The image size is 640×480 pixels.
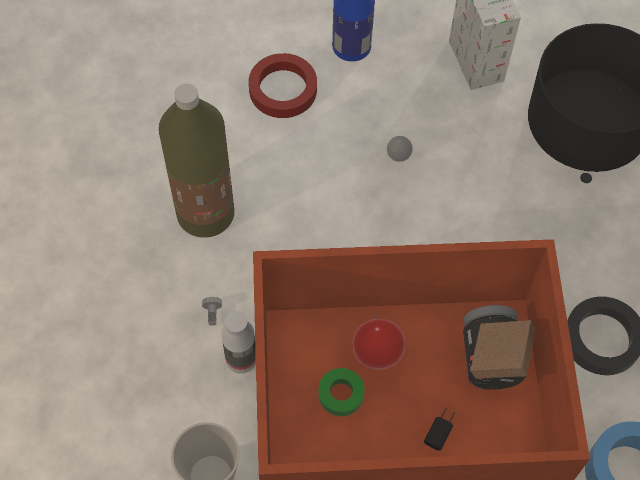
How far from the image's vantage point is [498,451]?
1.55 meters

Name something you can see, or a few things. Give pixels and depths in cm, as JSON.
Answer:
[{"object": "bottle", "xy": [197, 163], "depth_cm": 151.8}]

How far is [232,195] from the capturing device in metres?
1.68

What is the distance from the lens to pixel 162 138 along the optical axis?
1507 millimetres

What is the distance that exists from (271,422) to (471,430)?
0.28 metres

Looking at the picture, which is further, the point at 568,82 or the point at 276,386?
the point at 568,82

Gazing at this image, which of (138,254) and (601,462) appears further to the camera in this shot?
(138,254)

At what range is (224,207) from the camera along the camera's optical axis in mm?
1656

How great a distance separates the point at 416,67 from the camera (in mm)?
1853

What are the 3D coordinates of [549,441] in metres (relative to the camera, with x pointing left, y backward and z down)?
(-0.310, -1.540, 0.272)

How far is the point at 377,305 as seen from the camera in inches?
64.99

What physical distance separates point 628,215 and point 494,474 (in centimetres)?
51.8

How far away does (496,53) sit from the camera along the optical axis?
1761 mm

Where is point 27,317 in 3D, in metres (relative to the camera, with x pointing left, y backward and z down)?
(0.421, -1.642, 0.112)

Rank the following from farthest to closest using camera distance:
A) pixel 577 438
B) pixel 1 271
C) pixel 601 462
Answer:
1. pixel 1 271
2. pixel 601 462
3. pixel 577 438

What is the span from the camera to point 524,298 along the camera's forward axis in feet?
5.43

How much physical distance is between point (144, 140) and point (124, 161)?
48 millimetres

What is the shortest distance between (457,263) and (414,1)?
1.878 ft
